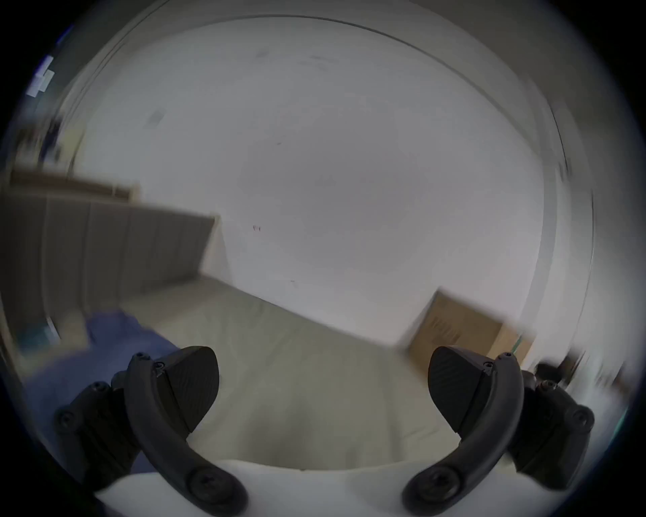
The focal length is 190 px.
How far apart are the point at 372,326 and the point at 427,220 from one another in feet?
2.578

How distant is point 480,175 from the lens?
109.8 centimetres

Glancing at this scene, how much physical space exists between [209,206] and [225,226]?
18.0 centimetres

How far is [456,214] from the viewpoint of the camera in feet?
3.705

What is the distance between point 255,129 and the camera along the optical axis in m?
1.002

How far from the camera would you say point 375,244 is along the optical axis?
3.681ft

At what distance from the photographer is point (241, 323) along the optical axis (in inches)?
29.08

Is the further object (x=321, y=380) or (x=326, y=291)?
(x=326, y=291)

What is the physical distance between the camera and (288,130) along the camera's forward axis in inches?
40.09

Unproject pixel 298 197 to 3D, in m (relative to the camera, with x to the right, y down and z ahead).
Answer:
(-0.144, -0.358, 1.068)

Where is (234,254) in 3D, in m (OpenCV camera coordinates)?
(-0.533, -0.031, 1.073)

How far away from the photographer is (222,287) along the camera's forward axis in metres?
0.987

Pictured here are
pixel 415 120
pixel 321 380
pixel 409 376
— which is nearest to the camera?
pixel 321 380

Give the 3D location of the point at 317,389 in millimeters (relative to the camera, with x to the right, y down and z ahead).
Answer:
(-20, 442, 555)

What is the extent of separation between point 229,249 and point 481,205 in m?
1.846

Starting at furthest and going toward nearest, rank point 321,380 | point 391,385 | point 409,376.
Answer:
point 409,376 → point 391,385 → point 321,380

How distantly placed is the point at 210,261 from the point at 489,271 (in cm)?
208.5

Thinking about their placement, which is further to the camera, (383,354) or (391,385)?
(383,354)

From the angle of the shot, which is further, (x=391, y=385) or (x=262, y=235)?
(x=262, y=235)

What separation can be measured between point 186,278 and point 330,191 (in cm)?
94.4

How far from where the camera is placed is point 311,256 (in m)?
1.106

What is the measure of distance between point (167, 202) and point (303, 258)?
1044 millimetres

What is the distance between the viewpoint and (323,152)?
41.23 inches
